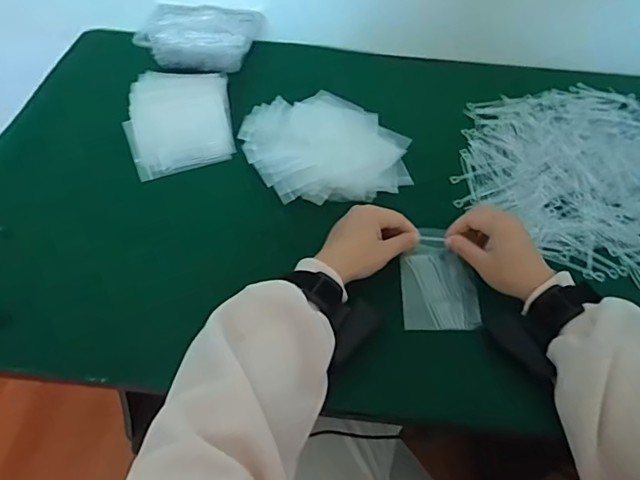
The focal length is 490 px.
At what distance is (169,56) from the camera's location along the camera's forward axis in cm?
75.6

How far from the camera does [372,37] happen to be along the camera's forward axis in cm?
86.0

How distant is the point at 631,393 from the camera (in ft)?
1.317

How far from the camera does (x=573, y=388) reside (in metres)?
0.428

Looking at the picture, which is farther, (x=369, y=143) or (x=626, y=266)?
(x=369, y=143)

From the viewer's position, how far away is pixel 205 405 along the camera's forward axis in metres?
0.389

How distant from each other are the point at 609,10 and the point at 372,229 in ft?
1.886

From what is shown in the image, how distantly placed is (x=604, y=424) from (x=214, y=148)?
531 mm

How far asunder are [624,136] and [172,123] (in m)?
0.620

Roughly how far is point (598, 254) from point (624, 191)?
10.9 centimetres

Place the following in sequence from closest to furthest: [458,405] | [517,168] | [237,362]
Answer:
[237,362] < [458,405] < [517,168]

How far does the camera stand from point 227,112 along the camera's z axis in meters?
0.673

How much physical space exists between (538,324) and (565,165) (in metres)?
0.273

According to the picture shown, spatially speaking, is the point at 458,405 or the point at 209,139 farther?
the point at 209,139

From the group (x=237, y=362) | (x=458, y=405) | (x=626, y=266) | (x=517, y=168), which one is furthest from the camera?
(x=517, y=168)

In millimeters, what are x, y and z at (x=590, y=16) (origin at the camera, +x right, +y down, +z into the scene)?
(438, -362, 788)

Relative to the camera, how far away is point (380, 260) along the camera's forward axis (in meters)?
0.513

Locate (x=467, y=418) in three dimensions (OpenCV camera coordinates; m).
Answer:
(0.147, 0.179, 0.488)

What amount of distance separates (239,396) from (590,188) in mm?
503

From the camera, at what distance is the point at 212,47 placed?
2.418ft

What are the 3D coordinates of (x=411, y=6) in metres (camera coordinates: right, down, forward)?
(0.154, -0.392, 0.818)

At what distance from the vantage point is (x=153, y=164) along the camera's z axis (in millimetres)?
635

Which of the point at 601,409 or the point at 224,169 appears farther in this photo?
the point at 224,169
